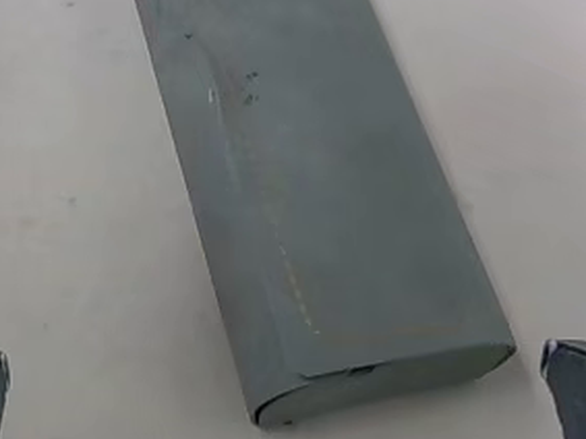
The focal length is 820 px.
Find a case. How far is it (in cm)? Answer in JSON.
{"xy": [307, 210], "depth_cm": 17.1}
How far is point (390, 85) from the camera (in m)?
0.188
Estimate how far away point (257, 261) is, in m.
0.167
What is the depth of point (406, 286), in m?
0.164
